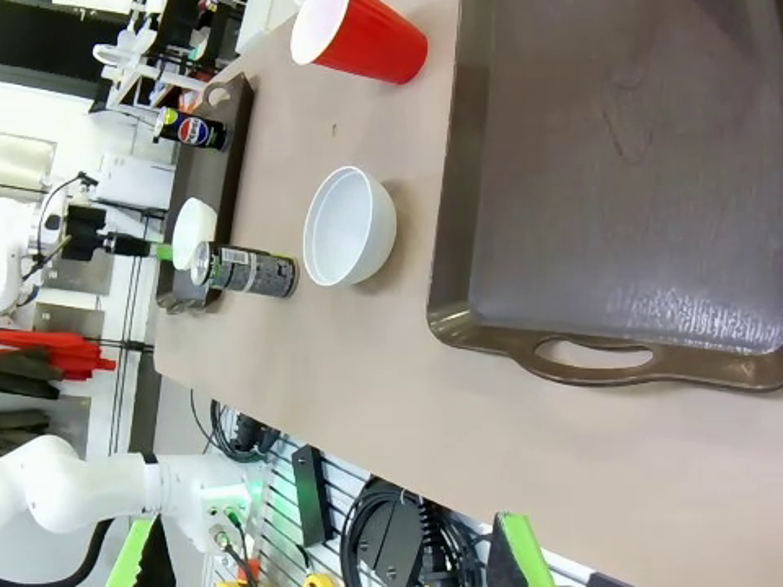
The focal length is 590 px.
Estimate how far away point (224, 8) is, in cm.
245.1
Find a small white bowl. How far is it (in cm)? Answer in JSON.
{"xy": [336, 229], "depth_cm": 58.0}
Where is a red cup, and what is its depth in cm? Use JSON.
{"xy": [343, 30], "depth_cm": 45.0}
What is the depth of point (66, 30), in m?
3.187
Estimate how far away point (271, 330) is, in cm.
73.1
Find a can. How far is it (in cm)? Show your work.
Pixel: (235, 269)
Edges: (193, 262), (296, 278)
Apparent size = sqrt((296 - 193)**2 + (278 - 262)**2) = 104 px
Real size ~ 12.0 cm
Depth = focal length * real size / apparent size = 590 * 12.0 / 104 = 68.1 cm
